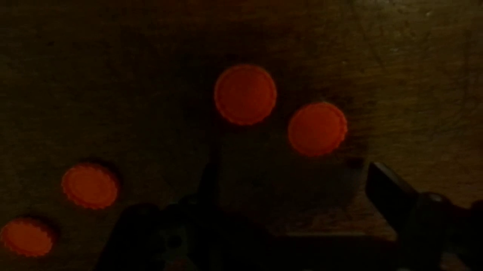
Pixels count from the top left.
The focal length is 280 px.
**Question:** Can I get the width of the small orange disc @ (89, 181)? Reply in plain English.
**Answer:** 1.3 inches

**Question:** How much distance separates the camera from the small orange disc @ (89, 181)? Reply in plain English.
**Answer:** Approximately 6.4 inches.

